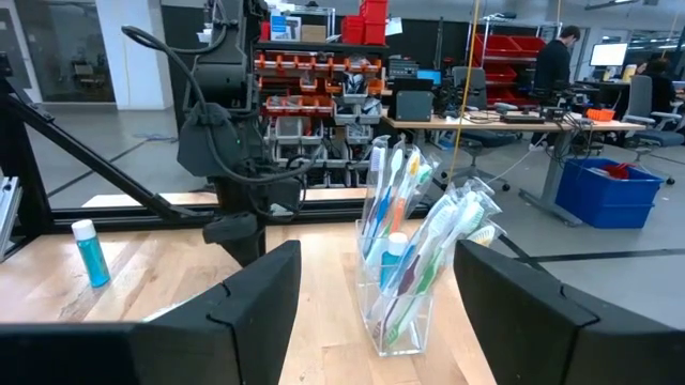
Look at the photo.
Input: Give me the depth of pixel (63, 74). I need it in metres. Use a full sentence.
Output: Pixel (63, 74) lies at roughly 4.708 m from the camera.
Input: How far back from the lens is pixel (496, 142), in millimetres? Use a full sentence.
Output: Pixel (496, 142) lies at roughly 2932 mm from the camera.
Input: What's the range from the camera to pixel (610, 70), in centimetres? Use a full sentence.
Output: The distance from the camera to pixel (610, 70) is 440.9 cm.
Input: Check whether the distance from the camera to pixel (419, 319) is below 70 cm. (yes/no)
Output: Yes.
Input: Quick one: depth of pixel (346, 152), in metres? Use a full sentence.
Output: From where the picture was taken, pixel (346, 152) is about 2.286 m away.
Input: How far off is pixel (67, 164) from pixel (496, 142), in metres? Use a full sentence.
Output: Pixel (496, 142) and pixel (67, 164) sit about 3.984 m from each other.
